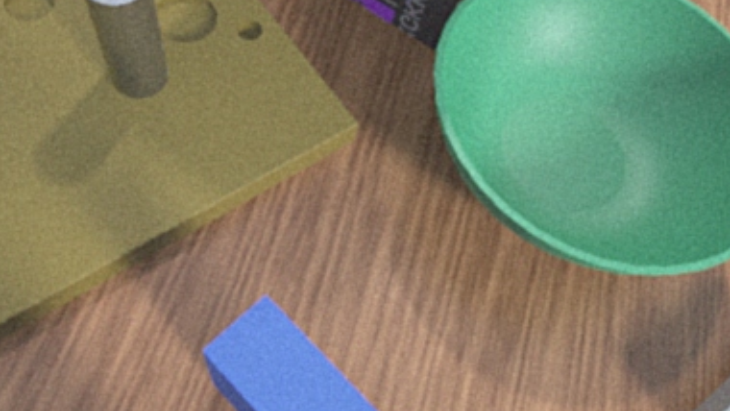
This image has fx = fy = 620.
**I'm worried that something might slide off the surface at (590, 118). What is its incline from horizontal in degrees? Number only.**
1

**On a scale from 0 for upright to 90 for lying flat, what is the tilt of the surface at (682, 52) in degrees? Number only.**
28

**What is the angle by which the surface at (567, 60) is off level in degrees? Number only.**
40

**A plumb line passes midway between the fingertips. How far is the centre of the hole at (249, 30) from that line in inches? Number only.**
8

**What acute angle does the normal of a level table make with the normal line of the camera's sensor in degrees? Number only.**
27

